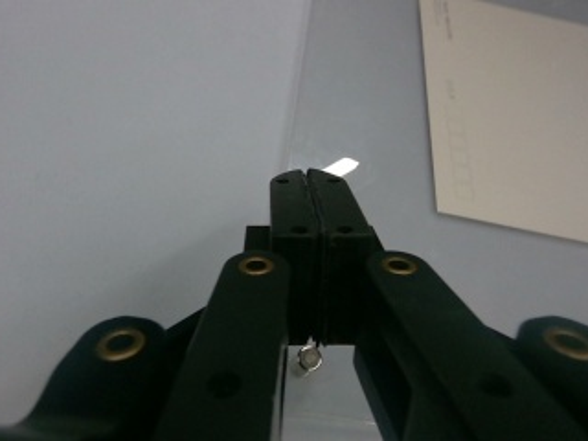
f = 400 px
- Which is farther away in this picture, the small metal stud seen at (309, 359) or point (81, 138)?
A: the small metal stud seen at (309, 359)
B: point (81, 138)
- B
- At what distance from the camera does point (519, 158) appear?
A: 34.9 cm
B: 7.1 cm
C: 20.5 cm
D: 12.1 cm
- C
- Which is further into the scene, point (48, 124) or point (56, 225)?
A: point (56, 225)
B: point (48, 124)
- B
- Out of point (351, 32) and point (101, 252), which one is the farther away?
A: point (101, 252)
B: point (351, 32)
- B
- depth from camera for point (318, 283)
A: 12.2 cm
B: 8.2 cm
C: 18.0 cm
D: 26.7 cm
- B
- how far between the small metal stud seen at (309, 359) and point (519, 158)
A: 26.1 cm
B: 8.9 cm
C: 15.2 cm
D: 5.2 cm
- C
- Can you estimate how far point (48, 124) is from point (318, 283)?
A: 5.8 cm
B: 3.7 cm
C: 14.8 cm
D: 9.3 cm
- C
